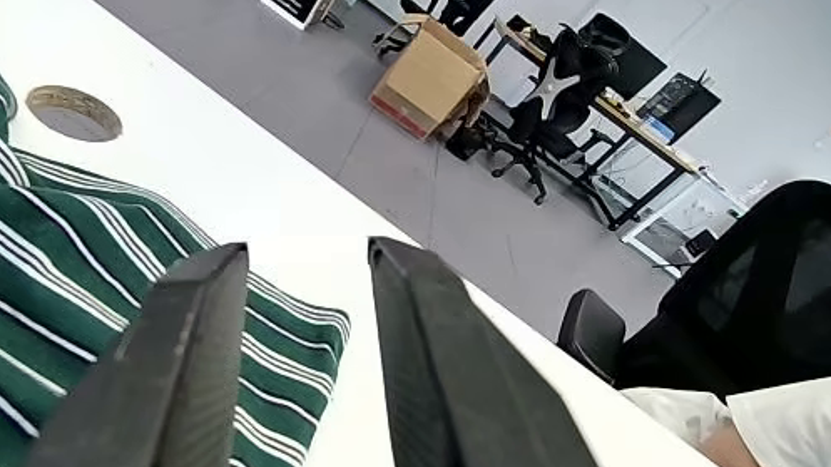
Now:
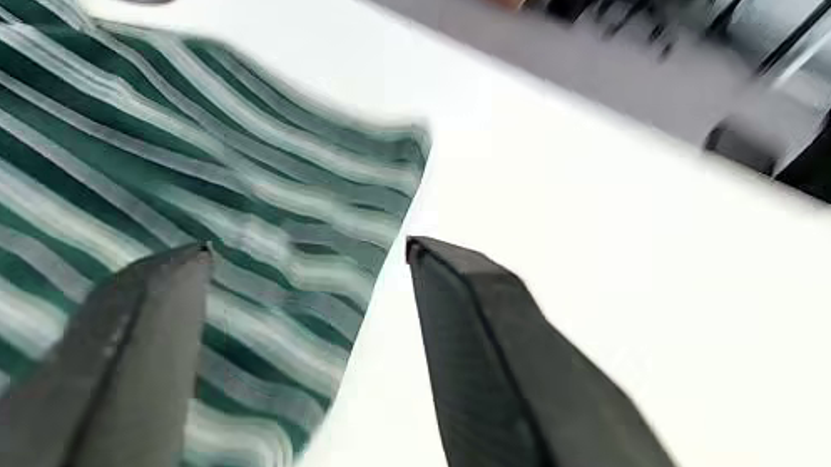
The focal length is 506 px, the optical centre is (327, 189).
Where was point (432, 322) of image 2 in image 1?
on the gripper
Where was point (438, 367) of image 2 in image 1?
on the gripper
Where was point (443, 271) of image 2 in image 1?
on the gripper
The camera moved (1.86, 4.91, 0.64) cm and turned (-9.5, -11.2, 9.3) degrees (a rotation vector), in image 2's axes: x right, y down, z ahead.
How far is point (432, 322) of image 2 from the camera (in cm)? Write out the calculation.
In image 1: it moves with the camera, so can't triangulate
Depth: about 8.8 cm
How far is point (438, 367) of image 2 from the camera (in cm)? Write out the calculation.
In image 1: it moves with the camera, so can't triangulate
Depth: about 8.3 cm
